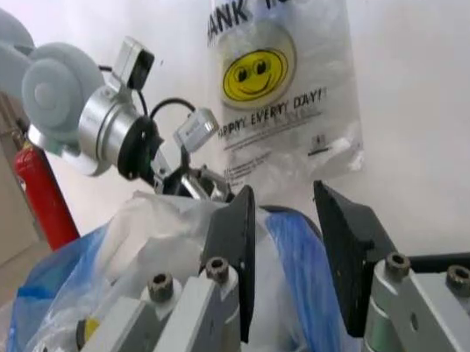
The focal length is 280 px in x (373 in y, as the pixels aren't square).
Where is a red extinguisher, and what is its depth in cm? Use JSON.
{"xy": [43, 195], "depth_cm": 91.1}
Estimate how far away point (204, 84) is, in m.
0.588
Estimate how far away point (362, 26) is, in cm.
44.5
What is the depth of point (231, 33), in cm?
48.9
